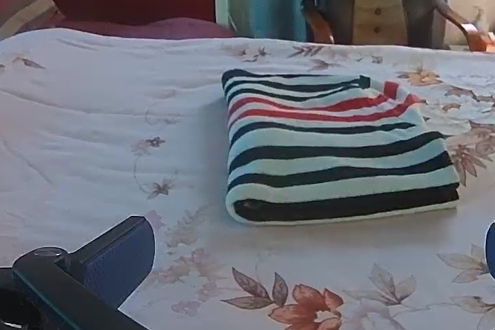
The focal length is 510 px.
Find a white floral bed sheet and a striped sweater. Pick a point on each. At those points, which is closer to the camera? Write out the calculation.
White floral bed sheet: pixel (59, 134), depth ≈ 57.5 cm
Striped sweater: pixel (320, 146), depth ≈ 49.8 cm
Compare the depths: 49.8 < 57.5
Answer: striped sweater
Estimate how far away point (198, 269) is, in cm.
38.7
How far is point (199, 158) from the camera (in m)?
0.556
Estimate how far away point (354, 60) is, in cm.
85.1
